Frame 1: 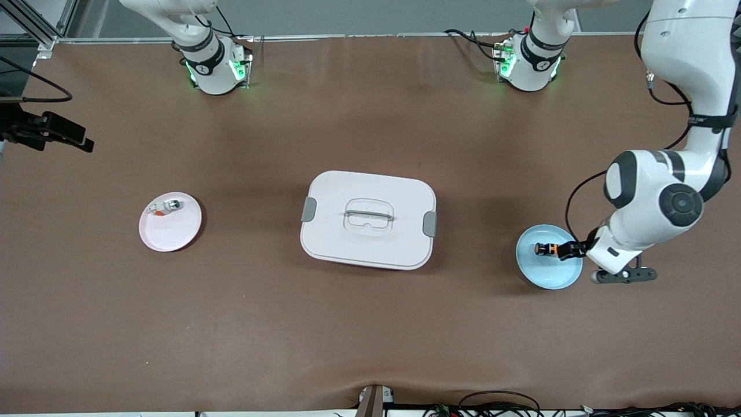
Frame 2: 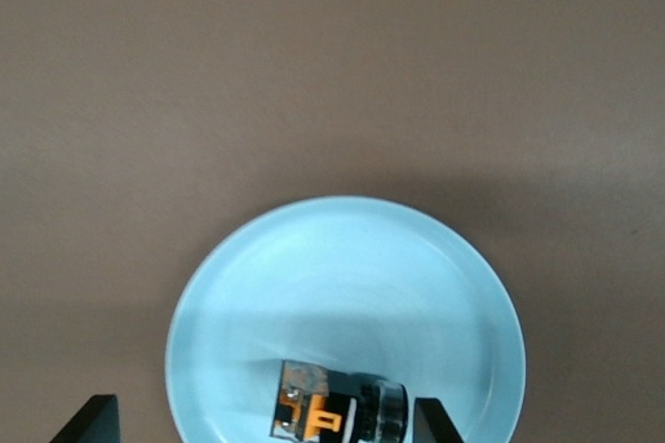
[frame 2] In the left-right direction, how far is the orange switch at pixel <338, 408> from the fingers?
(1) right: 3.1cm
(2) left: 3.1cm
1

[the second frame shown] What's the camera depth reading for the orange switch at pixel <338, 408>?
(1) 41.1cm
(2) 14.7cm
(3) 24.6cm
3

